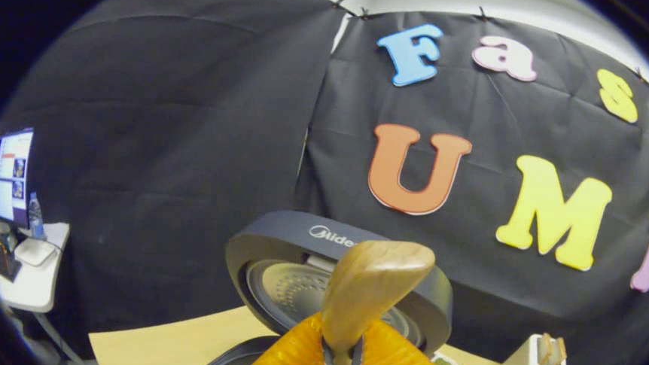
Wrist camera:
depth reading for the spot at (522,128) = 54 cm
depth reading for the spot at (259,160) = 78 cm
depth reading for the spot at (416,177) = 71 cm
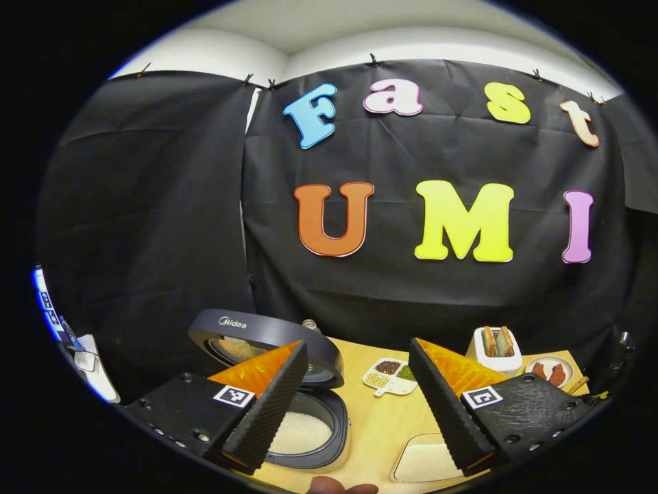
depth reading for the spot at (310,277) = 81 cm
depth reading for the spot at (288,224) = 83 cm
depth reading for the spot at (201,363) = 73 cm
